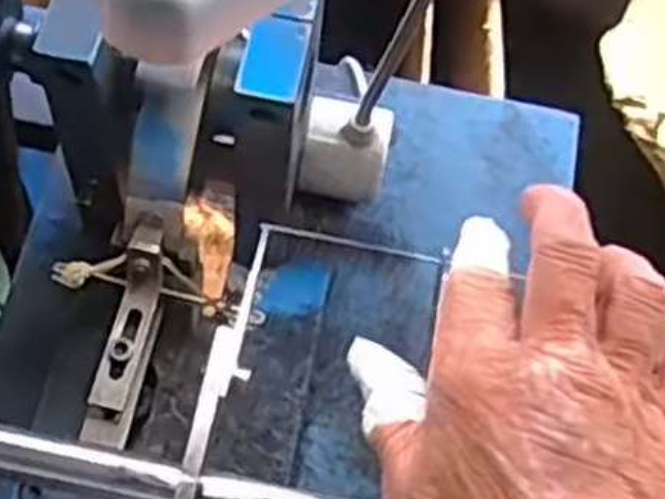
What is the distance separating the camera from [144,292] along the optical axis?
0.367 metres

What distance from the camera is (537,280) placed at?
1.015 ft

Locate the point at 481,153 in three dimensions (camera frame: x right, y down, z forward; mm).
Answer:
(69, -45, 496)

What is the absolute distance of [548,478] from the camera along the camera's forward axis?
26.3cm

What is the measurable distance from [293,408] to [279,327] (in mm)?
34

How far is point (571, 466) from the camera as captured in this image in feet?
0.878

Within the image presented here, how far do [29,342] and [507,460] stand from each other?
0.710ft

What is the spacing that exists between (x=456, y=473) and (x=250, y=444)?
0.160 m

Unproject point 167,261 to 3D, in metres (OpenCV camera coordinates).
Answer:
(-0.057, 0.004, 0.364)

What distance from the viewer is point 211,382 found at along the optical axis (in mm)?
318

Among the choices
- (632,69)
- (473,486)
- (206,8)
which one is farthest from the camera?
(632,69)

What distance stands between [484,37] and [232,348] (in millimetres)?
667

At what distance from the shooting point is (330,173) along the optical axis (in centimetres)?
42.3

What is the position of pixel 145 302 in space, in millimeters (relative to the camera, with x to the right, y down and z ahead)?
(-65, 18, 367)

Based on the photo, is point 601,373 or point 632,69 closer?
point 601,373

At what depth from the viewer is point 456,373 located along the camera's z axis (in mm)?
279

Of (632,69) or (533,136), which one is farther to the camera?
(632,69)

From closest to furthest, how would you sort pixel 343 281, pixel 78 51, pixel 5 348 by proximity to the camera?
pixel 78 51, pixel 5 348, pixel 343 281

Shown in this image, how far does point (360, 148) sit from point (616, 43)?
15.77 inches

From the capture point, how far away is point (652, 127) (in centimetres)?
70.6

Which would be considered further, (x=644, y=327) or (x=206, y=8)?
(x=644, y=327)

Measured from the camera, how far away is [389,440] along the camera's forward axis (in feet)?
0.978

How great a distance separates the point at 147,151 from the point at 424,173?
17.2 cm
